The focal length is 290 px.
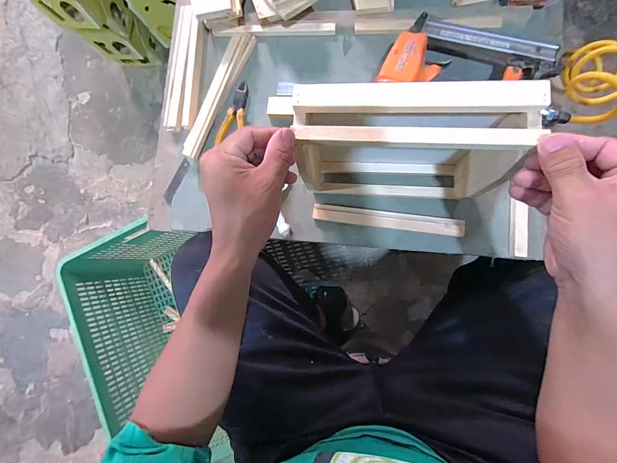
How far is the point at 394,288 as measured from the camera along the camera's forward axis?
897 mm

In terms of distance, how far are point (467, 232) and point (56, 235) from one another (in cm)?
133.1

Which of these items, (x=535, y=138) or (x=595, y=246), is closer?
(x=595, y=246)

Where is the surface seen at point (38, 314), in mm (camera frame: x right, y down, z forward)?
(-1003, 308, 1081)

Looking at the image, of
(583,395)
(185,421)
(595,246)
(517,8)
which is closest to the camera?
(595,246)

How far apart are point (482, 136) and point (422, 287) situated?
683mm

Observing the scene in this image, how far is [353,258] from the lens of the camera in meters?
0.934

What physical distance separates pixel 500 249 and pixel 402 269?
471 mm

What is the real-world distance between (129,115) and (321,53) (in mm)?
912

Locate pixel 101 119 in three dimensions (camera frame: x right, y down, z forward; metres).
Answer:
(-0.783, -0.424, 1.099)

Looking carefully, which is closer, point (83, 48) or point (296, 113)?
point (296, 113)

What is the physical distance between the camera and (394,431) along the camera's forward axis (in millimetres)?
373

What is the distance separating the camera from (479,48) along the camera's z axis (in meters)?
0.438

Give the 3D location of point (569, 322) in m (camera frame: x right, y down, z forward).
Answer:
(0.226, 0.079, 0.252)

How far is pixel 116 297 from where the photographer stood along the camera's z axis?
0.862m

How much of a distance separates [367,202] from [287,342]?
254 mm

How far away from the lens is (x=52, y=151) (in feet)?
3.630

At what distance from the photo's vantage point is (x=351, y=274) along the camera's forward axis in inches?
36.52

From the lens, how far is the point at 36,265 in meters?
1.074

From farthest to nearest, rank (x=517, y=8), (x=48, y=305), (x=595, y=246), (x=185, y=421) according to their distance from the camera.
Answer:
(x=48, y=305)
(x=517, y=8)
(x=185, y=421)
(x=595, y=246)

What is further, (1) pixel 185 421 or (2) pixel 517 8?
(2) pixel 517 8

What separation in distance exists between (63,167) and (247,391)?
3.924ft

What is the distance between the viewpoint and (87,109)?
1.115 meters
